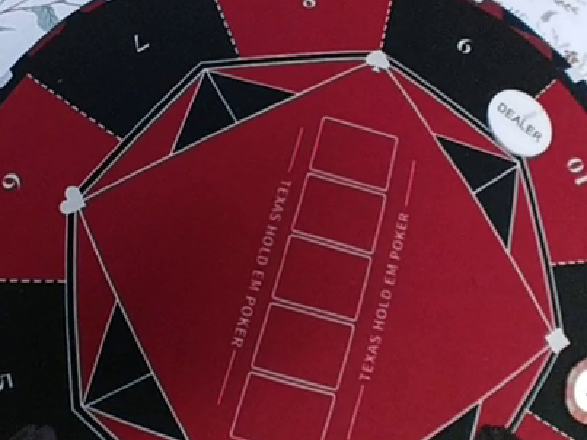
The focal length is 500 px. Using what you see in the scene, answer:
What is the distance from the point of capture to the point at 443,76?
11.87 inches

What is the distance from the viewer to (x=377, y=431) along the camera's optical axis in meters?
0.236

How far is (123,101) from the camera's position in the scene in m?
0.279

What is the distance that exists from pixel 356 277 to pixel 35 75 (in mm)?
234

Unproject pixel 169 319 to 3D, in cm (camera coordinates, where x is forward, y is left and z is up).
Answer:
(24.5, 6.3, -5.1)

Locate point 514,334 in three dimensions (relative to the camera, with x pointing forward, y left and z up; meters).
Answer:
(0.256, -0.125, -0.064)

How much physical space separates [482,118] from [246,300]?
18.3cm

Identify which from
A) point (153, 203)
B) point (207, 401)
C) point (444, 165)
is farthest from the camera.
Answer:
point (444, 165)

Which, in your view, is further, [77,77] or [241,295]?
[77,77]

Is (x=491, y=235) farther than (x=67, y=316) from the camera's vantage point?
Yes

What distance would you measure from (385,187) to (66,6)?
0.247 metres

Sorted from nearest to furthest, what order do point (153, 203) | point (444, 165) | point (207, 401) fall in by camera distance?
point (207, 401)
point (153, 203)
point (444, 165)

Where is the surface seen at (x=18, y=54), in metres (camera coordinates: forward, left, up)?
(0.286, 0.184, 0.111)

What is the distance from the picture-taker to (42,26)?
0.961 ft

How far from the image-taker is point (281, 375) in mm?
241

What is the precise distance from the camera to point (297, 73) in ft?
0.960

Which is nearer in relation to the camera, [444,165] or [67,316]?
[67,316]

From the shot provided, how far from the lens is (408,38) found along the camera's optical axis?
0.308 meters

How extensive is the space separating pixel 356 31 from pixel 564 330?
22.6cm

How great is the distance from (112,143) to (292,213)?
110 mm

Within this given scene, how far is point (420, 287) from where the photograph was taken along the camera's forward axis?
0.854 feet

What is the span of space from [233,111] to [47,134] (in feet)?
0.373

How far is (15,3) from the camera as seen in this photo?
0.979 feet
